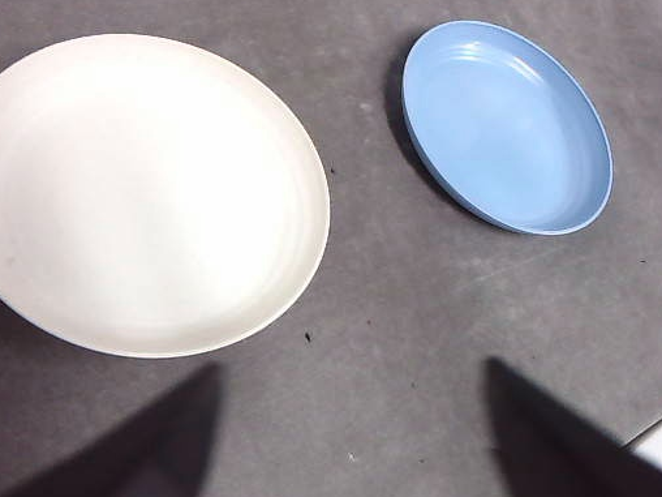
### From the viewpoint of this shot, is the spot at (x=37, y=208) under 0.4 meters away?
Yes

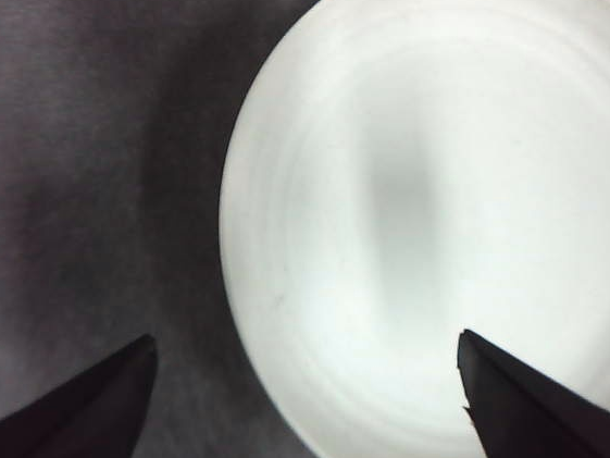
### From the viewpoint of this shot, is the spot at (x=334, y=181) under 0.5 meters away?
Yes

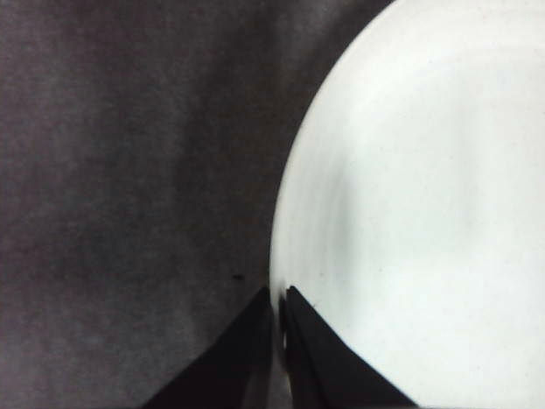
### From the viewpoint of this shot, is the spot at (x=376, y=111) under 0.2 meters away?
Yes

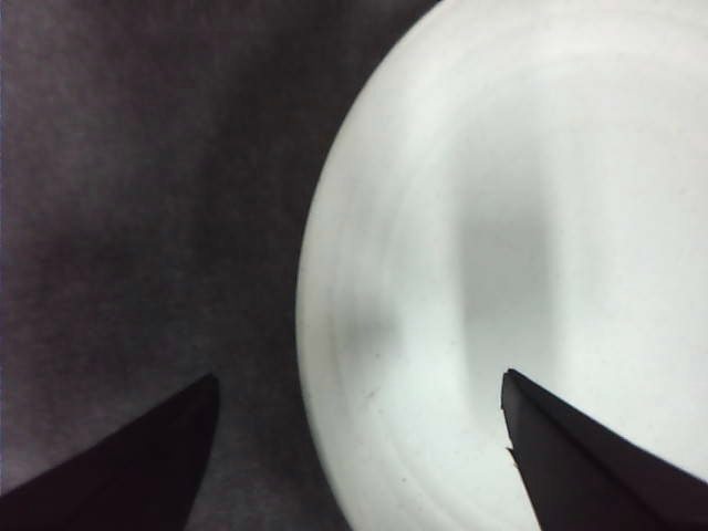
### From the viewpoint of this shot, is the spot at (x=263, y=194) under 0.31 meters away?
Yes

